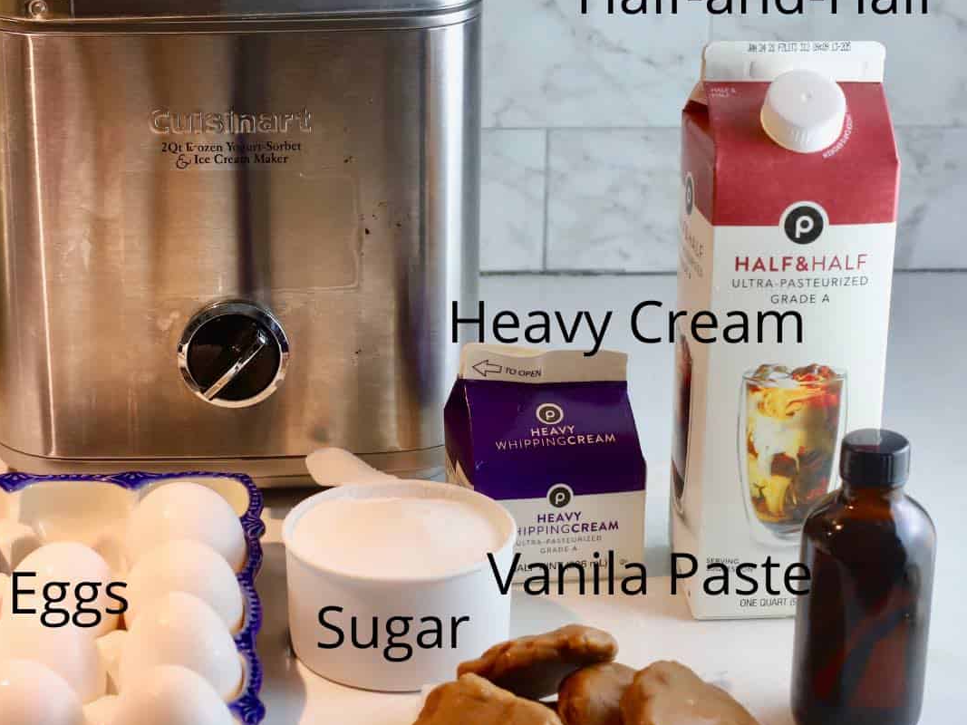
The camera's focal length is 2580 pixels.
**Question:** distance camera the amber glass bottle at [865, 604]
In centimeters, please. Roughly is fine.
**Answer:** I'd estimate 92 centimeters.

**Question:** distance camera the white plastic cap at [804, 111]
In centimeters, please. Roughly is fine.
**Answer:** I'd estimate 96 centimeters.

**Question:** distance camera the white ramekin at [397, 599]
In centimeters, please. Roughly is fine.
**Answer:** I'd estimate 95 centimeters.

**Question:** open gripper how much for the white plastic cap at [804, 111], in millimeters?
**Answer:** Somewhere near 31 millimeters.

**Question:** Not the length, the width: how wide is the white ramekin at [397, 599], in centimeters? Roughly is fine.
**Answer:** Probably around 8 centimeters.

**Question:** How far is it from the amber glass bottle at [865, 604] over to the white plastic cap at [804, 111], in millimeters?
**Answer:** Around 185 millimeters.

